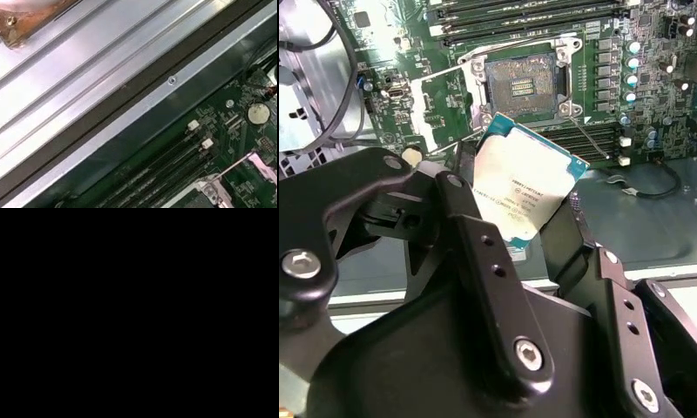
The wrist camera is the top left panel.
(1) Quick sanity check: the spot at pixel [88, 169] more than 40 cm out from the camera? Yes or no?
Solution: No.
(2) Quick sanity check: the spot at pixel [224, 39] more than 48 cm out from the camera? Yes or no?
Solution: No.
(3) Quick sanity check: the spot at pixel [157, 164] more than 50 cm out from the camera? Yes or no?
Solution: No.
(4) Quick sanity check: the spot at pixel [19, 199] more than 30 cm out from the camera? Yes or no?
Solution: No.
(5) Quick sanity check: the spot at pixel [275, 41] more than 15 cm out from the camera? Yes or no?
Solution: Yes.
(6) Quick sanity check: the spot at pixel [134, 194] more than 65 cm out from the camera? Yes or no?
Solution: No.
